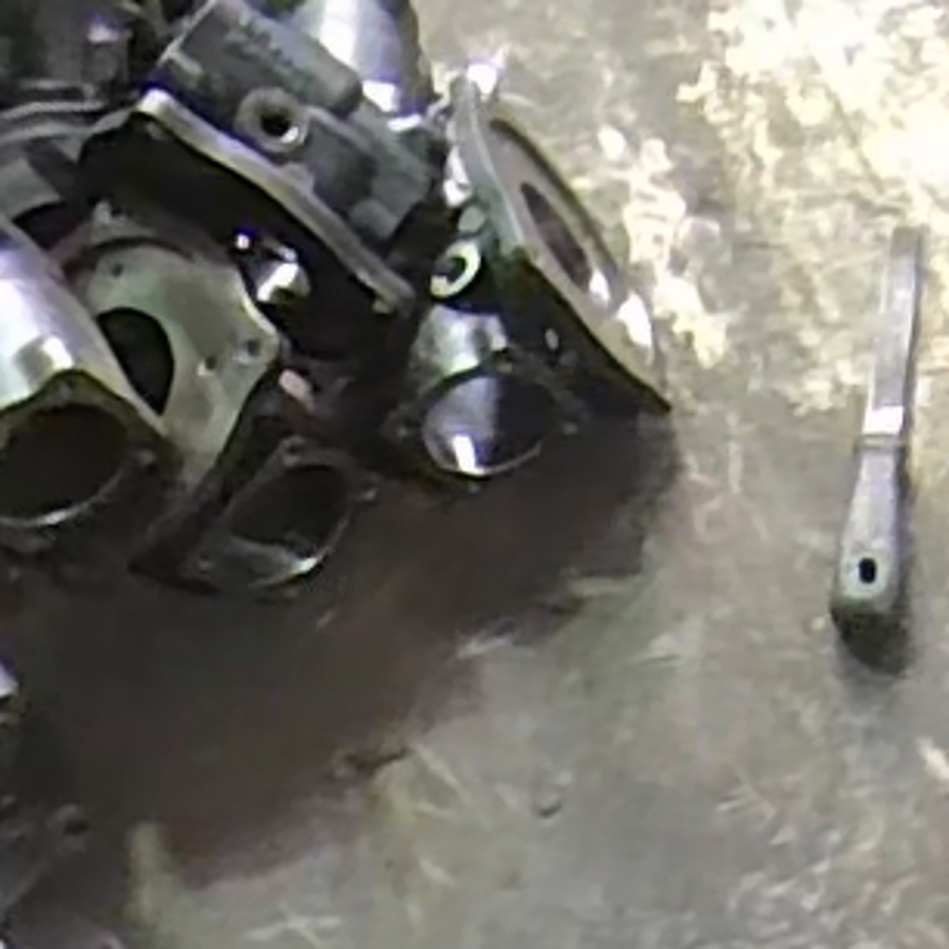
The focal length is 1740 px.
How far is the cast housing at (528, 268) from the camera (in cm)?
85.0
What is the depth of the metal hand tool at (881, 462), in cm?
85.5
